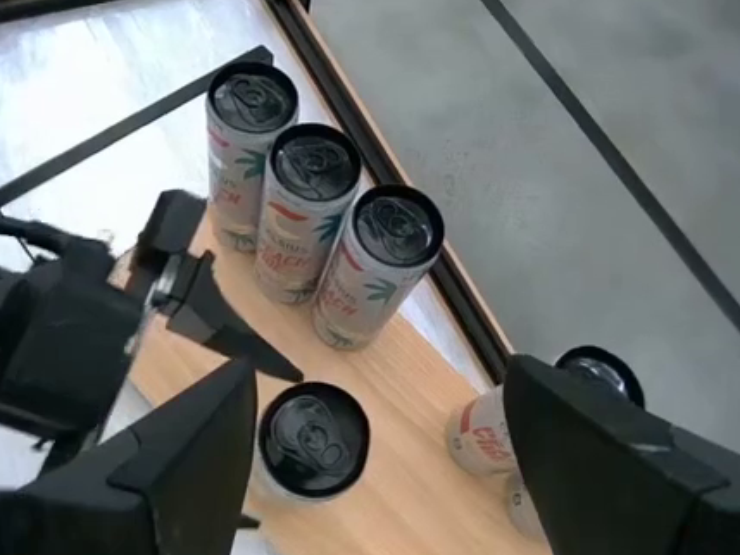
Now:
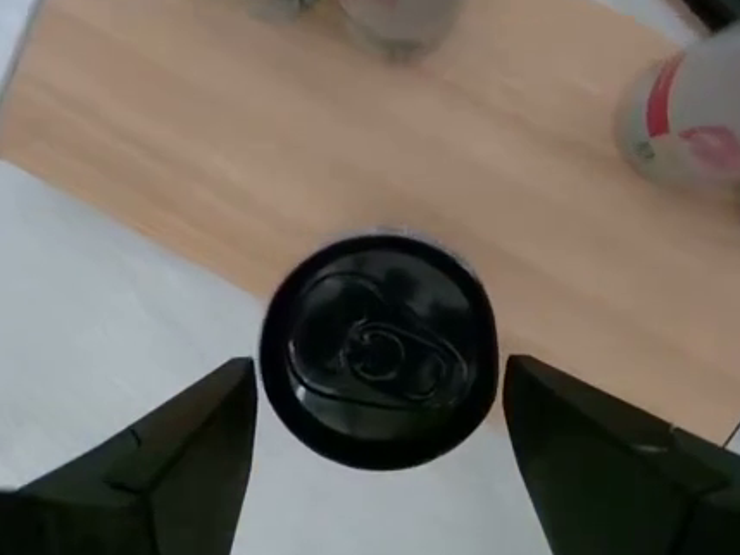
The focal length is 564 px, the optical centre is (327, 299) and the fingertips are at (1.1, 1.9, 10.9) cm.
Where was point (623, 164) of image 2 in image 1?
[446, 452]
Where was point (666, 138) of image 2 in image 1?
[467, 435]
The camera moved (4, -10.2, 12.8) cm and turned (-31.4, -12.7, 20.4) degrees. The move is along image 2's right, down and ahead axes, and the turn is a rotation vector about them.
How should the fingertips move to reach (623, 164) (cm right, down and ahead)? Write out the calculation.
In image 1: (446, 452)
Lens distortion: small
Corrected for the turn = (446, 452) rotated by (31.4, 12.7, -20.4) degrees = (584, 57)
Shift in y = 57 − 164 = -107 px
Pixels from centre = 57 − 299 = -242 px
Depth = (focal length × move down − pixels from centre × move ahead) ÷ shift = (564 × (-10.2) − (-242) × 12.8) ÷ (-107) = (-5752.8 − (-3097.6)) ÷ (-107) = -2655.2 ÷ (-107) = 24.8 cm
Right of the camera ≈ 13.2 cm
Down from the camera ≈ -6.0 cm
Offset = (right, down, depth) − fingertips = (13.2, -6.0, 24.8) − (1.1, 1.9, 10.9) = (12.1, -7.9, 13.9) cm
Between the fingers? no
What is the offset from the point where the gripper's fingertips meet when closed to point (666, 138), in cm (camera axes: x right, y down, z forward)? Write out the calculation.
In image 1: (467, 435)
Lens distortion: small
Corrected for the turn = (467, 435) rotated by (31.4, 12.7, -20.4) degrees = (606, 28)
Shift in y = 28 − 138 = -110 px
Pixels from centre = 28 − 299 = -271 px
Depth = (focal length × move down − pixels from centre × move ahead) ÷ shift = (564 × (-10.2) − (-271) × 12.8) ÷ (-110) = (-5752.8 − (-3468.8)) ÷ (-110) = -2284 ÷ (-110) = 20.8 cm
Right of the camera ≈ 12.7 cm
Down from the camera ≈ -6.0 cm
Offset = (right, down, depth) − fingertips = (12.7, -6.0, 20.8) − (1.1, 1.9, 10.9) = (11.6, -7.9, 9.9) cm
Between the fingers? no
